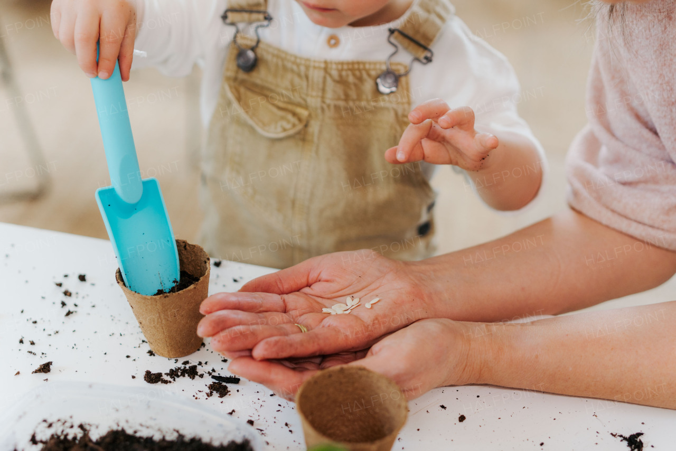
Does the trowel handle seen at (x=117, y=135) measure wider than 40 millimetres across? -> nope
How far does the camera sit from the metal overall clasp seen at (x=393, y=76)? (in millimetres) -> 629 millimetres
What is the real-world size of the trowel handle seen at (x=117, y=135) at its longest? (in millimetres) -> 107 millimetres
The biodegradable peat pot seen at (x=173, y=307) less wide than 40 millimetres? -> nope
